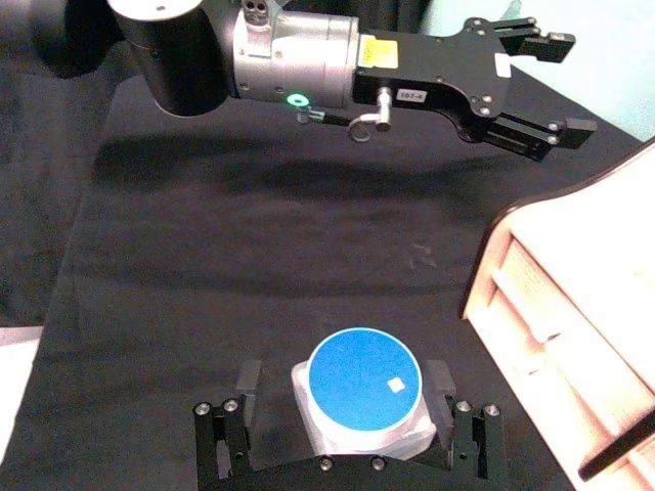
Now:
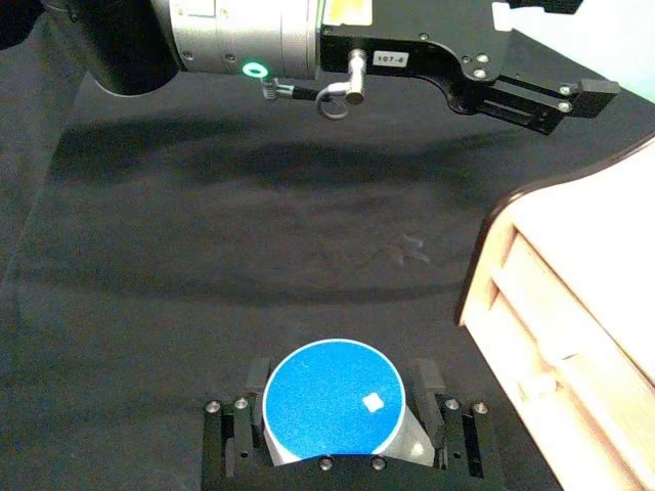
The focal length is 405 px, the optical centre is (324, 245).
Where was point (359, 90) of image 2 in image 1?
[387, 120]
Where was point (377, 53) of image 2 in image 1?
[400, 91]
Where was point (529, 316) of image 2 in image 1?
[522, 307]
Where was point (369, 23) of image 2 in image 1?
[396, 66]
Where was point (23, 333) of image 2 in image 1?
[82, 317]
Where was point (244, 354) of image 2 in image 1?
[278, 339]
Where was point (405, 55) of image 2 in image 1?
[424, 93]
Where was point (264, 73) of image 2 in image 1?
[305, 102]
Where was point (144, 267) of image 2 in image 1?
[185, 264]
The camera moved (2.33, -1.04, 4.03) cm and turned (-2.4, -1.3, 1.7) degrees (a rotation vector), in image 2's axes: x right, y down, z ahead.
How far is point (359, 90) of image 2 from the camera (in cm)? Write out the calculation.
Match in image 1: (387, 120)
Lens distortion: small
Corrected for the turn = (387, 120) rotated by (2.4, 1.3, -1.7) degrees = (393, 99)
Disparity in x = 393 - 359 = 34 px
Pixels from centre = 393 - 324 = 69 px
Depth = (focal length * move right - pixels from centre * move ahead) / disparity = (405 * 2.33 - 69 * 4.03) / 34 = (943.65 - 278.07) / 34 = 665.58 / 34 = 19.6 cm
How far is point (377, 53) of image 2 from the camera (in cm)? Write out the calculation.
Match in image 1: (400, 91)
Lens distortion: small
Corrected for the turn = (400, 91) rotated by (2.4, 1.3, -1.7) degrees = (406, 68)
Disparity in x = 406 - 377 = 29 px
Pixels from centre = 406 - 324 = 82 px
Depth = (focal length * move right - pixels from centre * move ahead) / disparity = (405 * 2.33 - 82 * 4.03) / 29 = (943.65 - 330.46) / 29 = 613.19 / 29 = 21.1 cm
